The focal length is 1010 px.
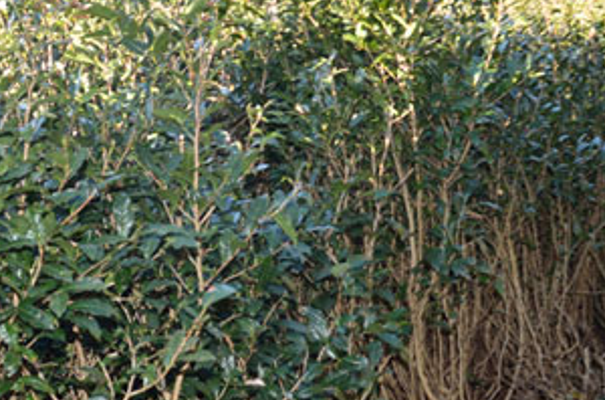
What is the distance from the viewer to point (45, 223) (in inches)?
76.0

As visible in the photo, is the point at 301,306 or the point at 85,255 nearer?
the point at 85,255

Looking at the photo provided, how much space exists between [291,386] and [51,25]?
1.08 meters

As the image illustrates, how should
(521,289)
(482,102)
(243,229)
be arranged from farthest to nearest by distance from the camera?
(521,289)
(482,102)
(243,229)

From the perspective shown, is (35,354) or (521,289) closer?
(35,354)

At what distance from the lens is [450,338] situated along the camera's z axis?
3.92 metres

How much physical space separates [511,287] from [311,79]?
5.16ft

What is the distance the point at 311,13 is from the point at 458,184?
851 millimetres

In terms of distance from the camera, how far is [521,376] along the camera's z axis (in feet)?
14.5

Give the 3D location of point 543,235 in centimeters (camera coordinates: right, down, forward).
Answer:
(116, 17, 490)

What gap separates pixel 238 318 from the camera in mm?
2353

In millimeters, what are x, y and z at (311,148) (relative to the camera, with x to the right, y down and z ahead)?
(29, -170, 3412)

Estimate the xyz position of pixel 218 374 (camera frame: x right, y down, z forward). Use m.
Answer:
(-0.20, 0.42, 2.37)

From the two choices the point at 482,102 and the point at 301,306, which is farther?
the point at 482,102

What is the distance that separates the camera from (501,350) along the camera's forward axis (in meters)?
4.31

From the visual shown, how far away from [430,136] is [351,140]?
36cm

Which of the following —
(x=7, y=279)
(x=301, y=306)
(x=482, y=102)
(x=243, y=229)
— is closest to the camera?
(x=7, y=279)

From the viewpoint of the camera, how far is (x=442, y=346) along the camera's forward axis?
3.91 meters

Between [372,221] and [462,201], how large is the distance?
1.62 feet

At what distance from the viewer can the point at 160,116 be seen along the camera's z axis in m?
2.30

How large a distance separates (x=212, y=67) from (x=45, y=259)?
1.29 metres

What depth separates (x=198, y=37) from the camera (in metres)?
2.68

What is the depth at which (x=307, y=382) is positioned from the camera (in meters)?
2.57
